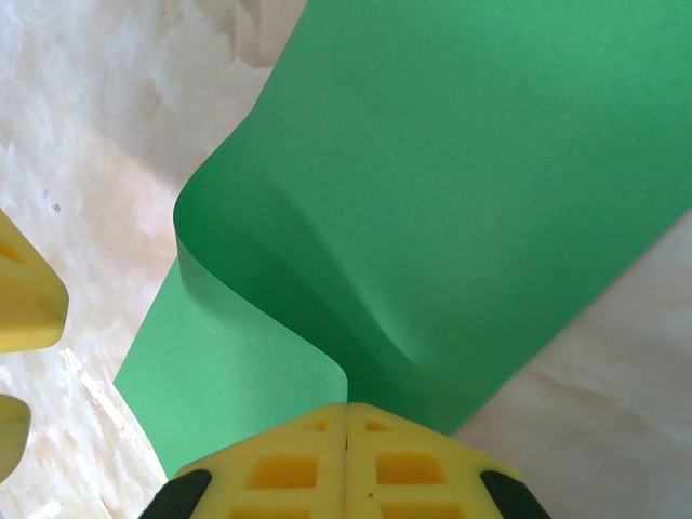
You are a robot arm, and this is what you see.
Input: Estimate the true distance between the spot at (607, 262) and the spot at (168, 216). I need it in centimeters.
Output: 12.2
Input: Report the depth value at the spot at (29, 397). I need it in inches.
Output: 7.8
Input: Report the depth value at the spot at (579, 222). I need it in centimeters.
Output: 7.9
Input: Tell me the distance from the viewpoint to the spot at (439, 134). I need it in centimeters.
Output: 9.1
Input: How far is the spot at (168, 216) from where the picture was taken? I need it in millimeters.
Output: 137
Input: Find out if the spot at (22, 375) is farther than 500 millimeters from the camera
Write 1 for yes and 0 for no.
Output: 0
